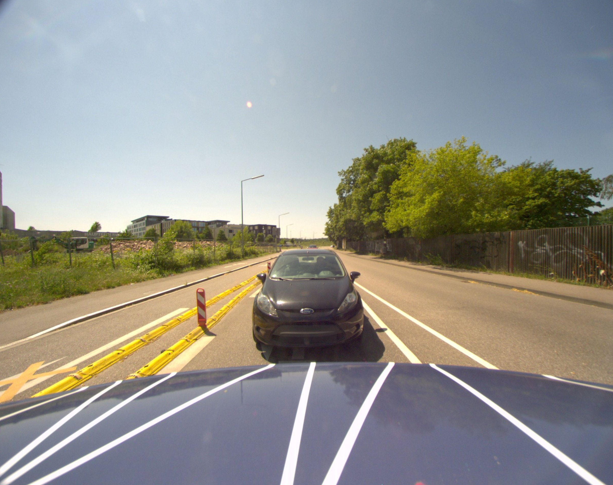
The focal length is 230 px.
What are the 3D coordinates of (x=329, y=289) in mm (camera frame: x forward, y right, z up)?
(3660, 377, -750)

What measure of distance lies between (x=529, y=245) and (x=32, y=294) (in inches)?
719

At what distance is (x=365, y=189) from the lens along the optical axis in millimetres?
25360

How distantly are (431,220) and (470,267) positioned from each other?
3531 millimetres

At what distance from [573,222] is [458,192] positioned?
178 ft

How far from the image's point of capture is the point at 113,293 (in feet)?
27.4

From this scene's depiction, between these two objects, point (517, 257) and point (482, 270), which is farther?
point (482, 270)

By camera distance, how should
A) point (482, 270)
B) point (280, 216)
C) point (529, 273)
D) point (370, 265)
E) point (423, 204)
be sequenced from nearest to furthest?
point (529, 273), point (482, 270), point (423, 204), point (370, 265), point (280, 216)

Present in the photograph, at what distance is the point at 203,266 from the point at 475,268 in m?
17.2

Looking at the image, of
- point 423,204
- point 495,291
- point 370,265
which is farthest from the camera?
point 370,265

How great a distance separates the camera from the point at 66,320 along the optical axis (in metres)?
5.53

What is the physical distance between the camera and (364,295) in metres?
7.48

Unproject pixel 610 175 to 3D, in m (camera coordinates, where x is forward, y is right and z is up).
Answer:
(47.62, 64.81, 14.17)

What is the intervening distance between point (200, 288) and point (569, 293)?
1297 centimetres

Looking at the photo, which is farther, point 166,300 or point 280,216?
point 280,216

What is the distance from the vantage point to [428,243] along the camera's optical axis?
684 inches

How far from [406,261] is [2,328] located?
20.7m

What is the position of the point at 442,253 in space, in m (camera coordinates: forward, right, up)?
(15.64, 9.34, -0.74)

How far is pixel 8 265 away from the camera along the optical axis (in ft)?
54.6

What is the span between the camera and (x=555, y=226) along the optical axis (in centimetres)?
4280

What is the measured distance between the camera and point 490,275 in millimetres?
11216

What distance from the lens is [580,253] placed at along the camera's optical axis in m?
7.94

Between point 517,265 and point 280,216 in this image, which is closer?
point 517,265
